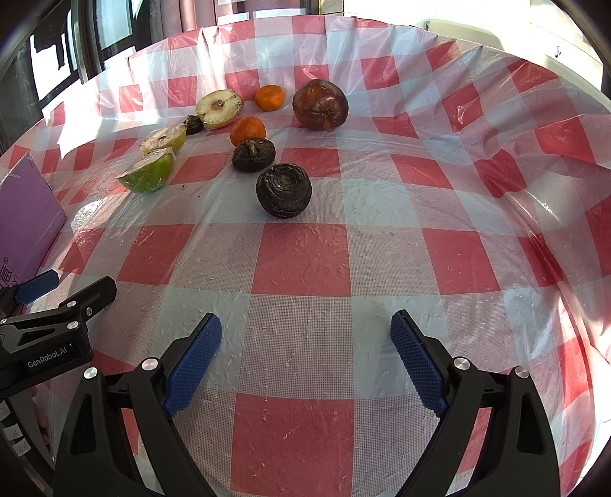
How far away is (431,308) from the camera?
0.12 metres

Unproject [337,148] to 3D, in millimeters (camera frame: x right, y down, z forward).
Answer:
(32, -114, 234)

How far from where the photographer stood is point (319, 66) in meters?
0.28

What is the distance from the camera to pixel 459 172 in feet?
0.70

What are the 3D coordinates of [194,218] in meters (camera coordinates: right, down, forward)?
(-0.089, -0.029, 0.172)

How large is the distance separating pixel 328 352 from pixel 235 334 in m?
0.05

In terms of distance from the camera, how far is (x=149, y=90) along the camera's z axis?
0.27 metres

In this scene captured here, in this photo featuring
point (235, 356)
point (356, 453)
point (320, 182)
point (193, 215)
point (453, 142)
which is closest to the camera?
point (356, 453)

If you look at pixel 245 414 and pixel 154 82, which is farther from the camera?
pixel 154 82

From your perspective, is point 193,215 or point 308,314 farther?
point 193,215

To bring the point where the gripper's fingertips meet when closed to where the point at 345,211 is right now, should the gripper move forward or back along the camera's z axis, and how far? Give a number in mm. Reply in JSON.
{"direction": "forward", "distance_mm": 43}

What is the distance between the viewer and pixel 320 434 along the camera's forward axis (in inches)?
3.41

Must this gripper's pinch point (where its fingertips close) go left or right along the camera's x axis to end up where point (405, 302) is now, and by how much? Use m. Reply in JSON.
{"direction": "right", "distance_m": 0.057}

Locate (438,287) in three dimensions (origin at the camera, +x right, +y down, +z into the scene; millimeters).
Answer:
(84, 21, 132)

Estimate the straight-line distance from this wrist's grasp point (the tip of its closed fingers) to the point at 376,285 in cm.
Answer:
4.4

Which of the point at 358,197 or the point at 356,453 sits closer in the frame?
the point at 356,453

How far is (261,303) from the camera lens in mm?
129

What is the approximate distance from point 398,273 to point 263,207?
0.10 m

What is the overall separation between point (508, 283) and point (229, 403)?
20.1 cm

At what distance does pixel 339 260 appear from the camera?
0.15 m

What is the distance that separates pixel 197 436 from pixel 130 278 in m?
0.12

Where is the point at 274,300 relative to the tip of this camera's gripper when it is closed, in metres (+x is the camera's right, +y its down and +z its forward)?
(-0.019, -0.011, 0.001)

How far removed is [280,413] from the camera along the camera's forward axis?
93mm

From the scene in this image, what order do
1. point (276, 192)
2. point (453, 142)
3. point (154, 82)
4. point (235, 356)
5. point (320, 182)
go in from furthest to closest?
point (154, 82)
point (453, 142)
point (320, 182)
point (276, 192)
point (235, 356)

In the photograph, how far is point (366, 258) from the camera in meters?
0.15

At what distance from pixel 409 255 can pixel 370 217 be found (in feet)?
0.14
